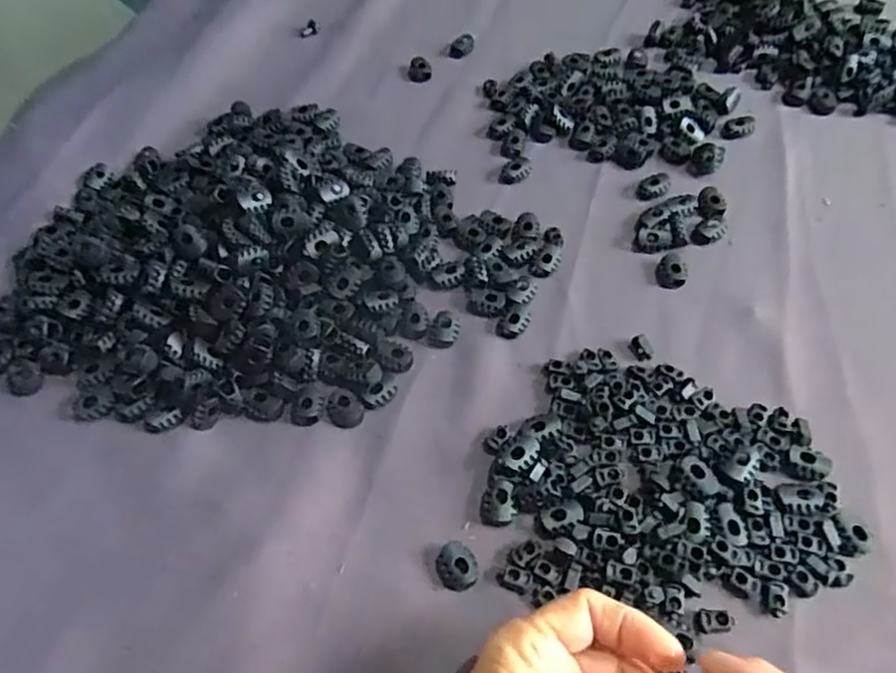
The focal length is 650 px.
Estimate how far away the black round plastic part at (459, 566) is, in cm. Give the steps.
Edges: (456, 540), (456, 591)
Real span ~ 2.4 cm
Apparent span = 591 - 540 = 51 px
Depth = focal length * real span / apparent span = 650 * 2.4 / 51 = 30.6 cm
